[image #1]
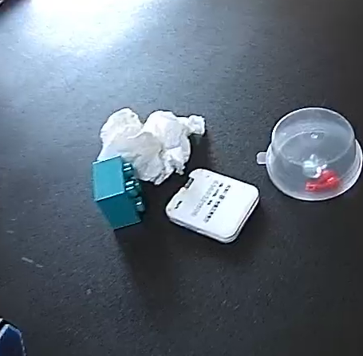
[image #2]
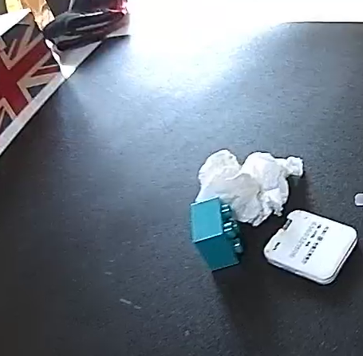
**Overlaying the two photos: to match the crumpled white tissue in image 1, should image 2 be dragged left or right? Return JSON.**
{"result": "left"}

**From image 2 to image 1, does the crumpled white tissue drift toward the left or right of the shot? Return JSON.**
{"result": "left"}

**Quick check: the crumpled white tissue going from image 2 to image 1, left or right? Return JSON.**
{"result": "left"}

